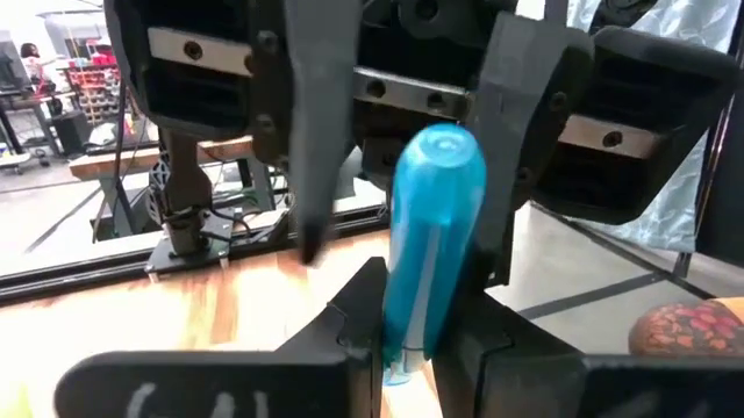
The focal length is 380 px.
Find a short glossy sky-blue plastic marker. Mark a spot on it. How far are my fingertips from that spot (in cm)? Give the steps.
Where the fingertips would meet: at (409, 277), depth ≈ 11.0 cm
Short glossy sky-blue plastic marker: at (440, 170), depth ≈ 5.5 cm
Forward = object depth - fingertip depth = 5.5 - 11.0 = -5.5 cm
Right of the fingertips ≈ -0.1 cm
Down from the fingertips ≈ -2.5 cm
Straight-line distance = √(forward² + right² + down²) = √((-5.5)² + (-0.1)² + (-2.5)²) = 6.0 cm
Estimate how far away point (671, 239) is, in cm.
209.1
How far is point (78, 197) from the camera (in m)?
3.76
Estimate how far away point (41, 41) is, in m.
4.45
